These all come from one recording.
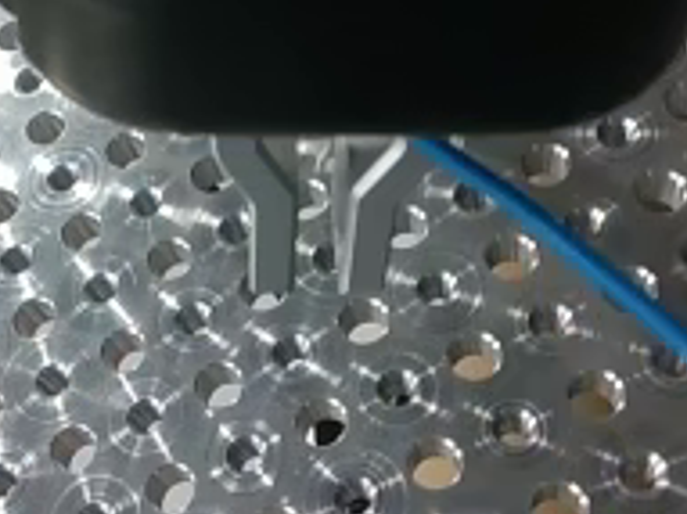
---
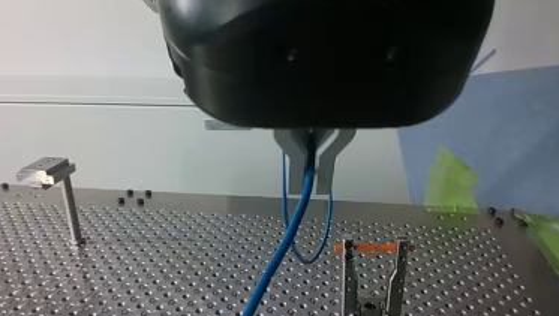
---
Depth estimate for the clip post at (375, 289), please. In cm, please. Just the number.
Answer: 47.0
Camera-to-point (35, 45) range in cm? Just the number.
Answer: 138.0
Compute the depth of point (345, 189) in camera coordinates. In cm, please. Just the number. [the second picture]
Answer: 114.5
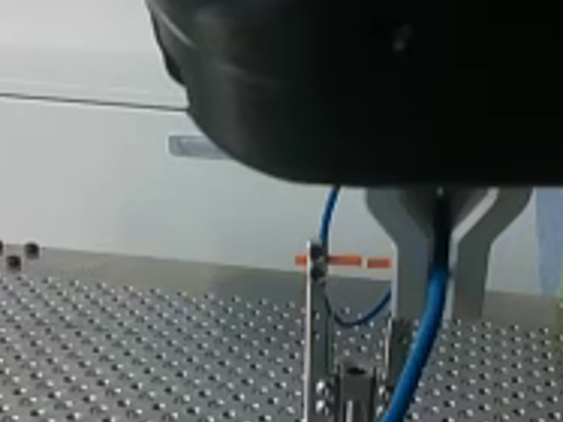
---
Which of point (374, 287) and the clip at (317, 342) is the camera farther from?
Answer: point (374, 287)
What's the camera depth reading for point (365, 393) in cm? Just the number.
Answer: 28.7
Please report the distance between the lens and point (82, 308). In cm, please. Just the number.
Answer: 64.0
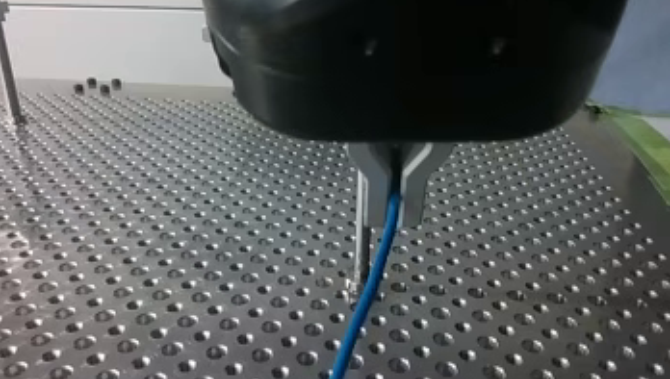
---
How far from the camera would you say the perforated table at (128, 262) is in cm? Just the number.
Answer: 33.2
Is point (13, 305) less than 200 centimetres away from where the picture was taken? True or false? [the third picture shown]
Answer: True
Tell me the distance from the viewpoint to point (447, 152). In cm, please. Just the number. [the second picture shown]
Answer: 64.1
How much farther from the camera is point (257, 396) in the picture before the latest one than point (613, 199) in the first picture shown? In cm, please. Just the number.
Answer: 32.3
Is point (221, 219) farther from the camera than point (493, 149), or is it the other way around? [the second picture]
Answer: point (493, 149)
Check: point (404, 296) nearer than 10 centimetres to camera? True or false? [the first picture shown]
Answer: False
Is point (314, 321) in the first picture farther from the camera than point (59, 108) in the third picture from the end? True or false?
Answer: False
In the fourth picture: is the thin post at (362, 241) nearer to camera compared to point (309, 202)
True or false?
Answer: True
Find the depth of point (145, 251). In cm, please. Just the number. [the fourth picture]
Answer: 33.8
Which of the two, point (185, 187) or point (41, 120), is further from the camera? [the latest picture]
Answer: point (41, 120)
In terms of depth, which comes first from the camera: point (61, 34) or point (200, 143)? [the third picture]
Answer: point (200, 143)
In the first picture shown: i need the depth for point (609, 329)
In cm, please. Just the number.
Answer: 19.0
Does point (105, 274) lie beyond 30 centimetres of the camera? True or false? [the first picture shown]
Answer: False
